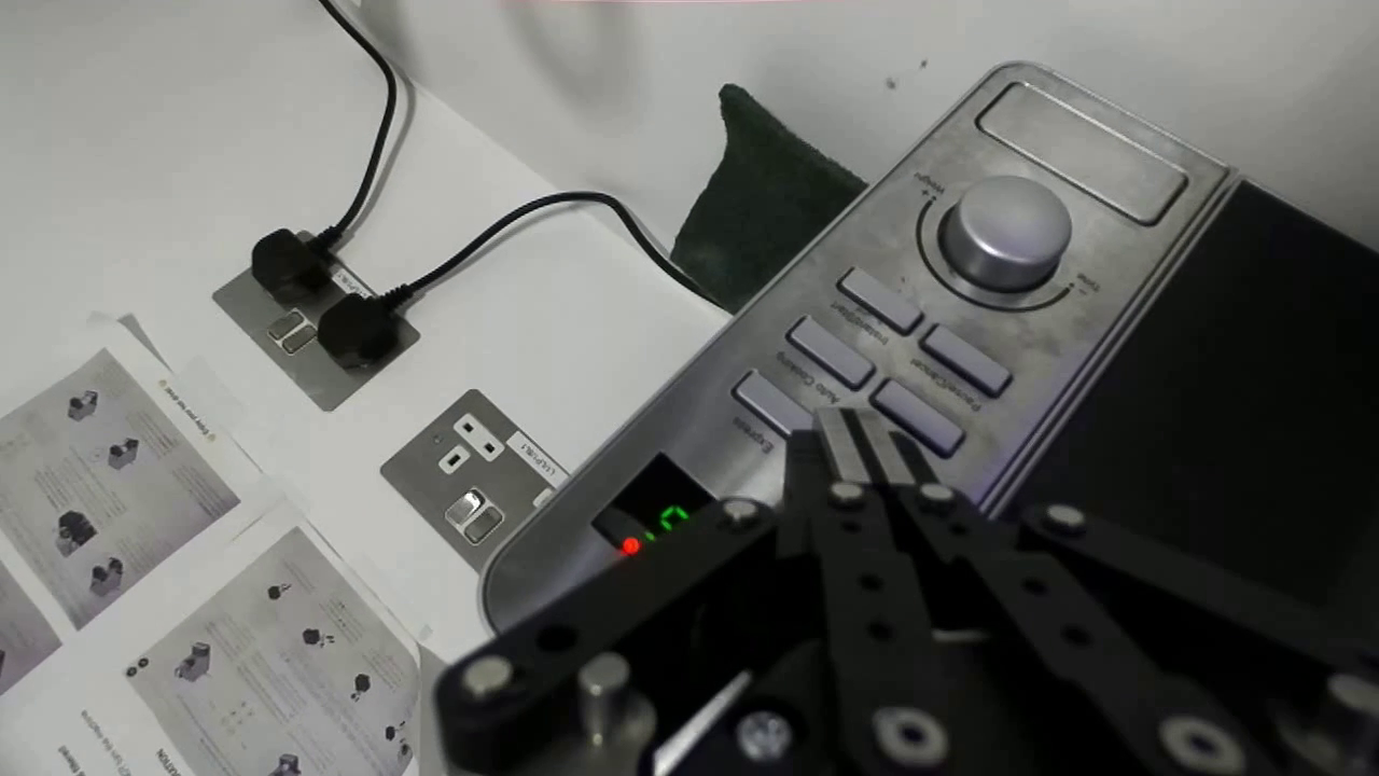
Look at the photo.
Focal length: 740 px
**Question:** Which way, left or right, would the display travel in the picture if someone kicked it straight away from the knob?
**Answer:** Left

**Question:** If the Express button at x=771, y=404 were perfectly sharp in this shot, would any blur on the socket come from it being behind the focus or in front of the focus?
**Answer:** Behind the focus

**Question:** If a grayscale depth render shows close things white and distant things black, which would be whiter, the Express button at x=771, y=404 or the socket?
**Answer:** The Express button

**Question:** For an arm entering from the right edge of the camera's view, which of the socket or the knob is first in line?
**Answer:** The knob

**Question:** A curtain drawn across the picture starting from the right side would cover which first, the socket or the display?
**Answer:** The display

